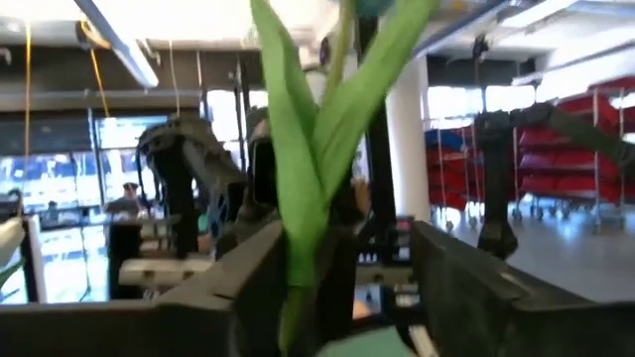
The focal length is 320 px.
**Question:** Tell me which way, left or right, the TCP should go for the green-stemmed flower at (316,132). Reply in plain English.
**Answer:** Left for the green-stemmed flower at (316,132).

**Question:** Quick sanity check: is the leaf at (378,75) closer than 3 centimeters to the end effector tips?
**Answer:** no

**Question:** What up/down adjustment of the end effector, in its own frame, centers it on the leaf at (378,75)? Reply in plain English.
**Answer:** Shift 5.2 centimeters up.

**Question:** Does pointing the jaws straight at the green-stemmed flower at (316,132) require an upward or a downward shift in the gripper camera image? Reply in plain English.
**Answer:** Should be up.

